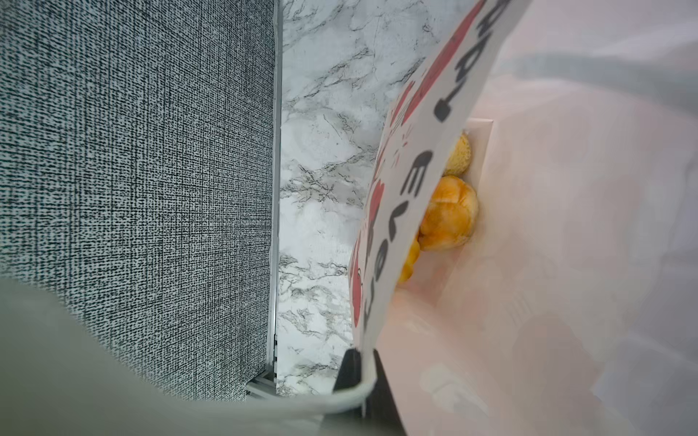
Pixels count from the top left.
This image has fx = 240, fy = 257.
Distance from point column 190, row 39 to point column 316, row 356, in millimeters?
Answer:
about 475 millimeters
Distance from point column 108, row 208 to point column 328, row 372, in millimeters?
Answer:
about 353 millimeters
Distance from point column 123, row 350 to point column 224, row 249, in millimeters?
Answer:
about 163 millimeters
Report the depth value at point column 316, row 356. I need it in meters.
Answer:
about 0.393 meters
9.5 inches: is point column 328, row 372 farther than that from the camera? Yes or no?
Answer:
yes
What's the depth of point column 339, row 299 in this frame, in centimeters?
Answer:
about 37.7 centimeters
